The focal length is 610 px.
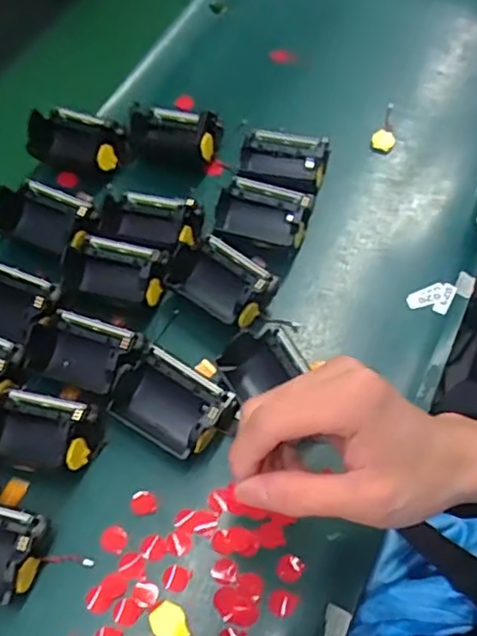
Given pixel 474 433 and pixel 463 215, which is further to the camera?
pixel 463 215

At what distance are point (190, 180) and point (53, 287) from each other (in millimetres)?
174

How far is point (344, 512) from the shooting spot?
277 mm

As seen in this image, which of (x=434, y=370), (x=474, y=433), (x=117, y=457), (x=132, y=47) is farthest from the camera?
(x=132, y=47)

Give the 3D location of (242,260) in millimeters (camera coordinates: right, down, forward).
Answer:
(2, -40, 462)

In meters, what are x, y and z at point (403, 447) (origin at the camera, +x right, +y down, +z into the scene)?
(0.077, 0.062, 0.280)

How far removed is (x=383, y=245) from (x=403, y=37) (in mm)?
281

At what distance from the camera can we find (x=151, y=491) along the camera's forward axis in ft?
1.256

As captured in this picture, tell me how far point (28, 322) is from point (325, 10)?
1.628 ft

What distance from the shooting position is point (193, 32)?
2.179 ft

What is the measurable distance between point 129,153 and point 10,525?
33.0 cm

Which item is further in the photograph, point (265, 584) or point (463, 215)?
point (463, 215)

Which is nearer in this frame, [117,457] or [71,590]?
[71,590]

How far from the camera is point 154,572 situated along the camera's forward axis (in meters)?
0.352

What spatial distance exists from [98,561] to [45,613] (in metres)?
0.042

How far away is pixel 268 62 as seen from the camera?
669 mm

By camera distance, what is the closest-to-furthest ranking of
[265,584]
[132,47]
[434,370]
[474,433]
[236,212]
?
[474,433]
[265,584]
[434,370]
[236,212]
[132,47]

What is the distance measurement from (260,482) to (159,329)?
0.649ft

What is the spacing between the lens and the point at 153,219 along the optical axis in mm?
494

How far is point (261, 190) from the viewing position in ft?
1.660

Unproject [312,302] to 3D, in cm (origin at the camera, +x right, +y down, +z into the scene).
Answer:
(5.6, -0.9, 47.7)

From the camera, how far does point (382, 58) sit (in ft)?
2.165

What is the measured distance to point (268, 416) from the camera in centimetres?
28.4
